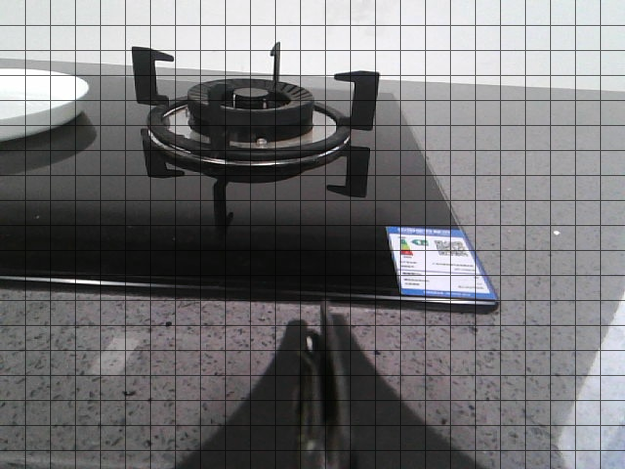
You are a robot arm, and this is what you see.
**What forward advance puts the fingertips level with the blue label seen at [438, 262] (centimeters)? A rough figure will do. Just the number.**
13

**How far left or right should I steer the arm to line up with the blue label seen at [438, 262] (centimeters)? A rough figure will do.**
right: 6

